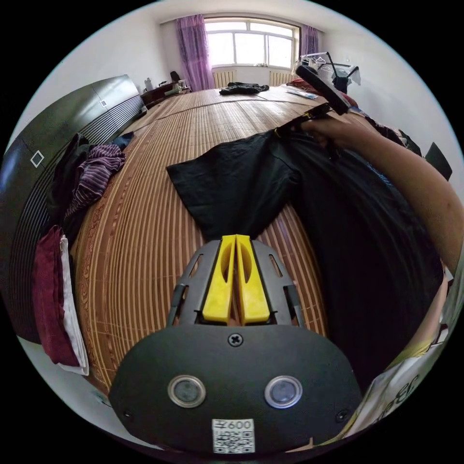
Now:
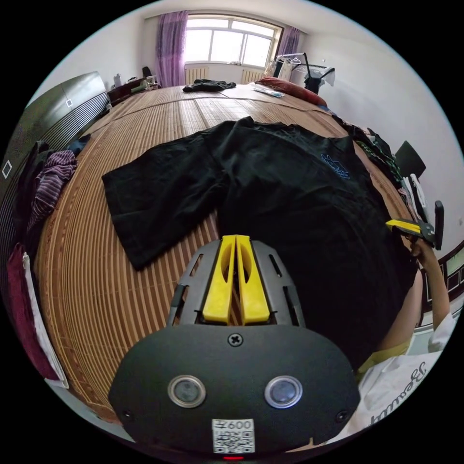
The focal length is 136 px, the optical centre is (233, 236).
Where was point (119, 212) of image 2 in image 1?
[196, 203]
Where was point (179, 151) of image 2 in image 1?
[244, 150]
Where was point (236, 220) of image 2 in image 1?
[310, 213]
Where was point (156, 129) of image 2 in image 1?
[207, 129]
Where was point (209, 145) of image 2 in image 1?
[268, 146]
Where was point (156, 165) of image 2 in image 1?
[223, 162]
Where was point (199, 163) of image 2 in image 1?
[266, 163]
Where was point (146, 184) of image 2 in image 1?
[219, 179]
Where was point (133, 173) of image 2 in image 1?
[200, 169]
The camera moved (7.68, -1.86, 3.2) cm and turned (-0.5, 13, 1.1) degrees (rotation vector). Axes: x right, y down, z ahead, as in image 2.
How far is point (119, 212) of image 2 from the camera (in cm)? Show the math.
In image 1: (196, 203)
Lens distortion: too large to triangulate
Depth by eye ~ 18.8 cm
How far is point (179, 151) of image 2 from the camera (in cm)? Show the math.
In image 1: (244, 150)
Lens distortion: too large to triangulate
Depth by eye ~ 26.7 cm
